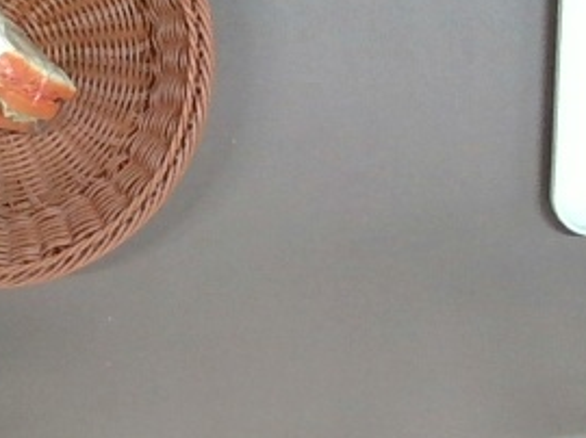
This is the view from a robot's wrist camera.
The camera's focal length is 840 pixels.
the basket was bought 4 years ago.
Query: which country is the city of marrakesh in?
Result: marrakesh is in morocco.
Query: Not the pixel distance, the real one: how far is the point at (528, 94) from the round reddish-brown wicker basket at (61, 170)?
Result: 33.5 cm.
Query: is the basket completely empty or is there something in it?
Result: it's not empty, there's something in it.
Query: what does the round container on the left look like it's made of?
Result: it looks like it's made of woven wicker or a wicker-style material.
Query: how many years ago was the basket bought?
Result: it was bought 4 years ago.
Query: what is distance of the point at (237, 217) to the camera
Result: 60.5 cm.
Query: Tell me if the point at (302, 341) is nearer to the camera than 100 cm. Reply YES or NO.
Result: YES.
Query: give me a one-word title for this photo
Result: basket
